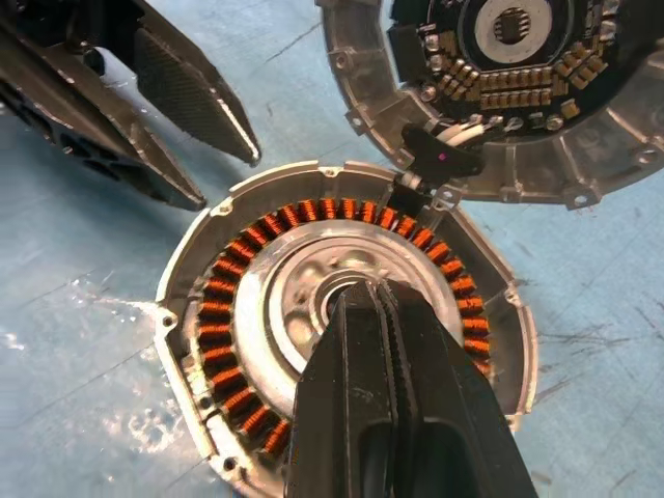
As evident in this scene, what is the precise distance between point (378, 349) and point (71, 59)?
113 mm

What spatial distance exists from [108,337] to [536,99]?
0.139 meters

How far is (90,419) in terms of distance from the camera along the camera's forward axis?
11.6 centimetres

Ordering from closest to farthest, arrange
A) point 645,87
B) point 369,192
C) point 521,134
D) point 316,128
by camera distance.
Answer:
1. point 645,87
2. point 521,134
3. point 369,192
4. point 316,128

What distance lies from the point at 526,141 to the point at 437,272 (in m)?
0.042

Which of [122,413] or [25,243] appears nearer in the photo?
[122,413]

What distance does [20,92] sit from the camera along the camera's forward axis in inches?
4.20

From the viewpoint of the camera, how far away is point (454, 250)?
130mm

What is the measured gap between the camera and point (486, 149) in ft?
0.370

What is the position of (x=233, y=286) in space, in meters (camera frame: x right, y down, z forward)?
(-0.026, 0.009, 0.110)

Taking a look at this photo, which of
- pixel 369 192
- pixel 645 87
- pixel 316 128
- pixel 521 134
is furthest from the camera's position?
pixel 316 128

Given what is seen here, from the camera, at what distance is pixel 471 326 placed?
11.6 centimetres

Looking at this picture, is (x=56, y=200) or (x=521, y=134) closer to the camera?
(x=521, y=134)

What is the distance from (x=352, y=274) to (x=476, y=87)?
0.059 m

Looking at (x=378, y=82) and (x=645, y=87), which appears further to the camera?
(x=378, y=82)

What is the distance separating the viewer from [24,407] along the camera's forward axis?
11.6 cm

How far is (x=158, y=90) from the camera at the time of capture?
0.454 ft

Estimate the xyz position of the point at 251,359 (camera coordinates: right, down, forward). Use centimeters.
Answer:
(-1.9, 2.6, 10.1)

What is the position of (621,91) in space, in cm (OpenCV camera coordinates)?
(6.4, -3.6, 9.0)

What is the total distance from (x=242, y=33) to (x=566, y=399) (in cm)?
21.7

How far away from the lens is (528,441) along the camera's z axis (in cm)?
12.9

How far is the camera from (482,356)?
11.4 centimetres

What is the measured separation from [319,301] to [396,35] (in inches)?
2.81
